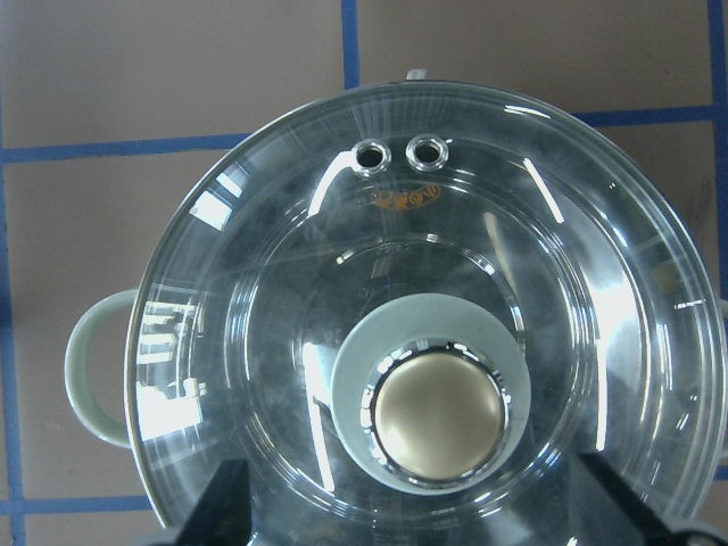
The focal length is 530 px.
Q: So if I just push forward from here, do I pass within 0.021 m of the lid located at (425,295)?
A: no
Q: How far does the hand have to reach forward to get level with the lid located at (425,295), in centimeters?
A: 2.0 cm
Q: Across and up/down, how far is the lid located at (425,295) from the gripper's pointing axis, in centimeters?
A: right by 0.8 cm, then up by 5.0 cm
